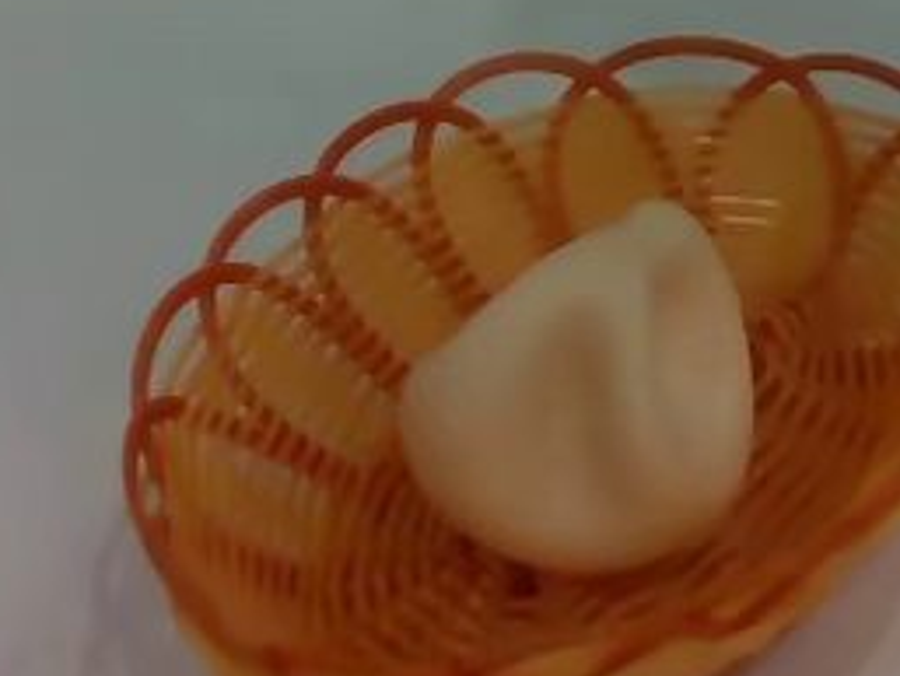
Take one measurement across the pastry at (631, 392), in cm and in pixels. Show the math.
Real size: about 5.7 cm
Opposite edges: (433, 503), (745, 329)
Size in pixels = sqrt((745 - 433)^2 + (503 - 329)^2) = 357 px
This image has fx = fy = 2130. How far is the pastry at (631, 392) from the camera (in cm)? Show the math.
Distance from the camera = focal length * real size / size in pixels = 2130 * 5.7 / 357 = 34.0 cm
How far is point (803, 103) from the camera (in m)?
0.409
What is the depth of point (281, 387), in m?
0.352
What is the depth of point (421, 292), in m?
0.380
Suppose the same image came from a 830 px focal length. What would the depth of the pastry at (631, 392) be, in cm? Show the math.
Distance from the camera = focal length * real size / size in pixels = 830 * 5.7 / 357 = 13.3 cm
